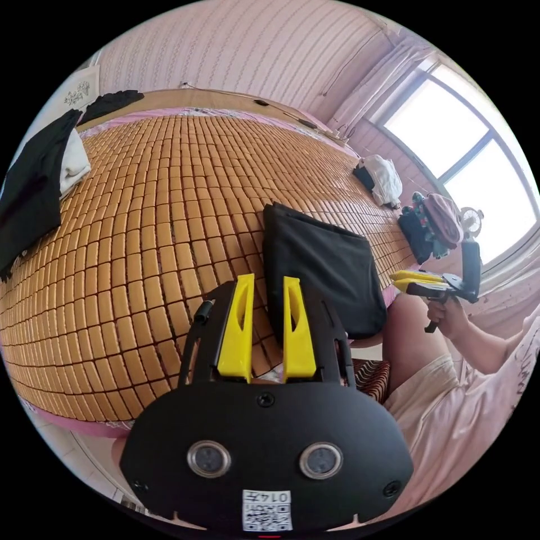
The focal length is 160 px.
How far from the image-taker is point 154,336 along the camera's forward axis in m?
0.16

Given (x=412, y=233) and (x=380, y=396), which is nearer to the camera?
(x=380, y=396)

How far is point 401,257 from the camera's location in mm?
537

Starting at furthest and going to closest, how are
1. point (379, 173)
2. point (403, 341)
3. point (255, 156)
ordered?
1. point (379, 173)
2. point (255, 156)
3. point (403, 341)

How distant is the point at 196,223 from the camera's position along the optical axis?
0.804 ft

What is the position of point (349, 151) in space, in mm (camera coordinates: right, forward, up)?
(663, 1006, 1044)

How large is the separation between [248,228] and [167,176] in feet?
0.74

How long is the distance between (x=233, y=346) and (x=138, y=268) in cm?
21.2

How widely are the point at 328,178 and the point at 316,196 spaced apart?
192mm

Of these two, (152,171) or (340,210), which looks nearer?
(152,171)

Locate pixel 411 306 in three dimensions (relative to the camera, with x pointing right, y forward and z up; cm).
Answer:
(45.3, 38.8, -10.5)

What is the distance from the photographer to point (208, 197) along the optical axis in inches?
10.92

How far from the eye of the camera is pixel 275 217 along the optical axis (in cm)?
25.9

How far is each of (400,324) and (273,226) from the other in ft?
1.57

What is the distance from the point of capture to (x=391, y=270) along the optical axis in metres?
0.45

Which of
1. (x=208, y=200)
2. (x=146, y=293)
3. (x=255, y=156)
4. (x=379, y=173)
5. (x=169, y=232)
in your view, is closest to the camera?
(x=146, y=293)

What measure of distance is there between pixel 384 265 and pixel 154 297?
58.8 cm

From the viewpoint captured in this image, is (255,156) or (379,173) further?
(379,173)

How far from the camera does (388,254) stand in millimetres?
489

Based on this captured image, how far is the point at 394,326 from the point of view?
401 millimetres

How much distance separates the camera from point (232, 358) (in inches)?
2.55

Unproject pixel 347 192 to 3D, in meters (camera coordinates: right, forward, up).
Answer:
(0.312, 0.554, 0.334)

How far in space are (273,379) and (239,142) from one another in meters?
0.65
